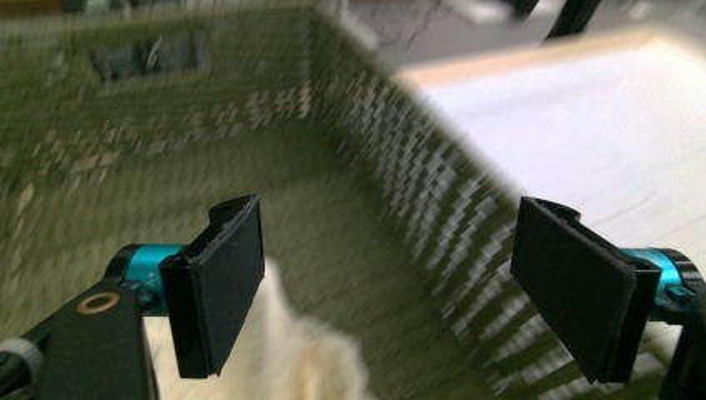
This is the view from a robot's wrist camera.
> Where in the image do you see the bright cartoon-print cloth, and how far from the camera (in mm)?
I don't see the bright cartoon-print cloth anywhere in the frame.
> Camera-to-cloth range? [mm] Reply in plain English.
The cloth is at a depth of 218 millimeters.
